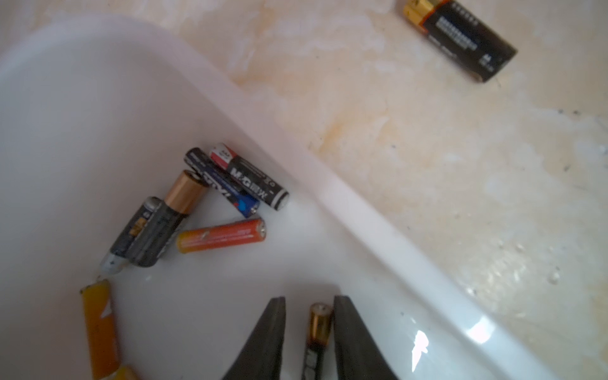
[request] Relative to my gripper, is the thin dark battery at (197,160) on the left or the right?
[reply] Left, as far as I can tell.
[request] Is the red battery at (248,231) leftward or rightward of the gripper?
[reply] Confirmed: left.
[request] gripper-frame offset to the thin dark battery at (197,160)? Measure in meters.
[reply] It's 0.050 meters left, 0.054 meters up and 0.031 meters forward in the gripper's frame.
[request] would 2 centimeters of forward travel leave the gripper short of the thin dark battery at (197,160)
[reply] yes
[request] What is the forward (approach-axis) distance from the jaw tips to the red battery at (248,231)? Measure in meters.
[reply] 0.013 meters more.
